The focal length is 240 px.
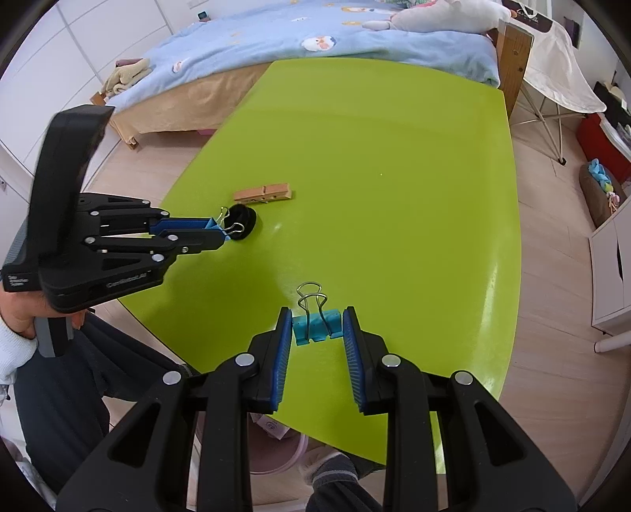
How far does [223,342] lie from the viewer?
0.639 feet

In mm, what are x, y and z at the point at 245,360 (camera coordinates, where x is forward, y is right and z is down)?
(77, -25, 37)

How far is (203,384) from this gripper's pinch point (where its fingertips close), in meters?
0.072

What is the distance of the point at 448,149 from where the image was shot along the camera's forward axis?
242mm

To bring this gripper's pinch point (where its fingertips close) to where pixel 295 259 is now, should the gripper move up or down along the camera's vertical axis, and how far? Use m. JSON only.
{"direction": "up", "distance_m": 0.033}

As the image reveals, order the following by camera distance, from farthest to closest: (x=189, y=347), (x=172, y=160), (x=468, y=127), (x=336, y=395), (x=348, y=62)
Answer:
(x=172, y=160) → (x=348, y=62) → (x=468, y=127) → (x=189, y=347) → (x=336, y=395)

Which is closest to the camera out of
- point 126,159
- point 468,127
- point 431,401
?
point 431,401

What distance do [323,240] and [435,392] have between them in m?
0.169

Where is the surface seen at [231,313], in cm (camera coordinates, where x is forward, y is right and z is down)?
(20.5, -7.5, 5.2)

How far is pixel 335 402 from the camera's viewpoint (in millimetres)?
160

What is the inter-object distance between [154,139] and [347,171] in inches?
61.37

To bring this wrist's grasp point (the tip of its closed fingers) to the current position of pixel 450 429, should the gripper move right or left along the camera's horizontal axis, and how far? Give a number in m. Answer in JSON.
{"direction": "right", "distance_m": 0.041}

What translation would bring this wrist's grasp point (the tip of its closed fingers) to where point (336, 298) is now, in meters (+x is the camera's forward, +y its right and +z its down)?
(0.066, 0.016, -0.001)

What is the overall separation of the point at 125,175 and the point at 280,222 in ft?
4.923

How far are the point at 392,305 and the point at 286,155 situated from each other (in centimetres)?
20.8

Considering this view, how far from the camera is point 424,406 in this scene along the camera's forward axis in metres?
0.055

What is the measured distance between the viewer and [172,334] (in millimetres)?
205

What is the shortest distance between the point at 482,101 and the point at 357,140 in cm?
26.0

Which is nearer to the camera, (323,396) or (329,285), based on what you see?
(323,396)

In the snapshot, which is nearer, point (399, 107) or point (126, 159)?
point (399, 107)

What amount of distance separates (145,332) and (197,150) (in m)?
0.838

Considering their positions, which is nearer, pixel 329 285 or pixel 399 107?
pixel 329 285

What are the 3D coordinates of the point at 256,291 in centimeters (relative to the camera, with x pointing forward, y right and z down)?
(21.0, -5.2, 3.2)

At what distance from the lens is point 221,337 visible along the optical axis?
19.7cm

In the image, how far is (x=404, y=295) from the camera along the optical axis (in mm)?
187

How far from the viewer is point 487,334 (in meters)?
0.161

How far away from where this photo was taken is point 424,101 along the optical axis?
0.940ft
